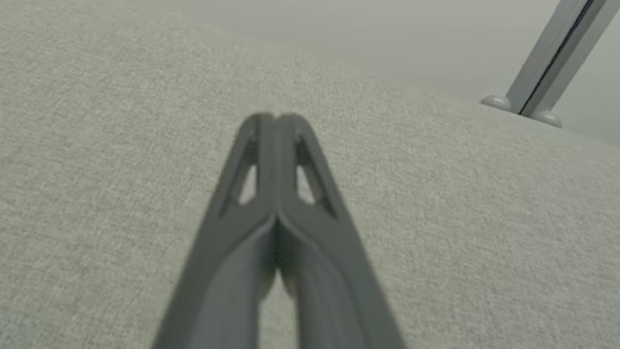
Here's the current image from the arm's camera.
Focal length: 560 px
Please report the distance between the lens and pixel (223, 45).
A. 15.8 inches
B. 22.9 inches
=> A
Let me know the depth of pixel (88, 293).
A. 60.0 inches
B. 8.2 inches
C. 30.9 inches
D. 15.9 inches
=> B
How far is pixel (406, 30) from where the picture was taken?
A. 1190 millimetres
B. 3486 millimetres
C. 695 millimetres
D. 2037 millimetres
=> C
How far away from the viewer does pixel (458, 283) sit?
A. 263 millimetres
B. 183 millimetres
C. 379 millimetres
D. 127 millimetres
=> A
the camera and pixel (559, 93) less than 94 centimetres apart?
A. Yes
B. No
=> A
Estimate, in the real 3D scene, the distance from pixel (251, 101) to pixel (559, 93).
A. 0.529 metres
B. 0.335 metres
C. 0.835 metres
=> A
